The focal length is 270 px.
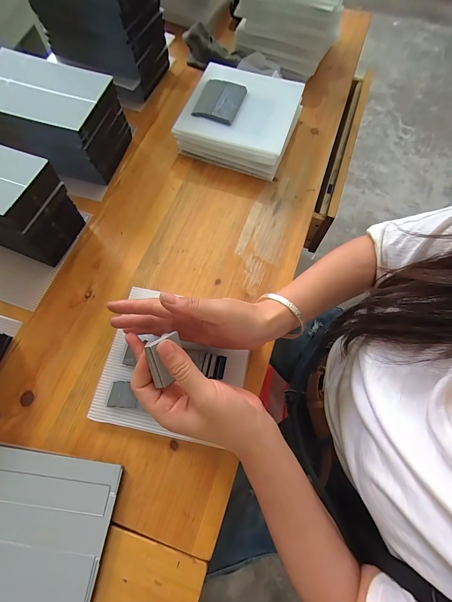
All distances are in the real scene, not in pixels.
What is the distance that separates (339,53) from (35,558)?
0.838 meters

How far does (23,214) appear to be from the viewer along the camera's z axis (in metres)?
0.300

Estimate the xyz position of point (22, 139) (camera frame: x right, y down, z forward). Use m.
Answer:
(-0.275, -0.218, 0.378)

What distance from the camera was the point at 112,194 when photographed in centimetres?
42.0

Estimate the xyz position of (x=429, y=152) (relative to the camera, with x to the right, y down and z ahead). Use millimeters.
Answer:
(1035, -753, 1434)

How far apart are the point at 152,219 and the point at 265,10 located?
0.397m

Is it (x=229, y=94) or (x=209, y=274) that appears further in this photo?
(x=229, y=94)

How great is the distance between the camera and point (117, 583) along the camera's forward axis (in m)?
0.249

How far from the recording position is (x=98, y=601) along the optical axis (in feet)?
0.795

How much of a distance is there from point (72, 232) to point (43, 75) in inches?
8.08

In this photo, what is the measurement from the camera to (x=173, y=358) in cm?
22.0

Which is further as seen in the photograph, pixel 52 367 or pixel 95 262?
pixel 95 262

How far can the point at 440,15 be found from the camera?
4.987 feet

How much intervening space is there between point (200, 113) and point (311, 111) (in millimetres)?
209

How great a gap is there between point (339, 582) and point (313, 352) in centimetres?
31.6

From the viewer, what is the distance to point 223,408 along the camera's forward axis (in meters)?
0.214

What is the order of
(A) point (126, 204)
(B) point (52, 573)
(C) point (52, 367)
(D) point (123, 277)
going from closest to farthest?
1. (B) point (52, 573)
2. (C) point (52, 367)
3. (D) point (123, 277)
4. (A) point (126, 204)

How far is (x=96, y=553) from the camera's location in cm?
24.9

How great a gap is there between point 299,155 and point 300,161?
0.016 m

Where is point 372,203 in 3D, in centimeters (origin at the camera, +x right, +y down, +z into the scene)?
(70.5, -46.8, 134.8)

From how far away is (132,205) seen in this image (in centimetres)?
41.5

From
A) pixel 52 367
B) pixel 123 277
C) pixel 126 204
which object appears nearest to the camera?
pixel 52 367

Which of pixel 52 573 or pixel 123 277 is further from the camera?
pixel 123 277
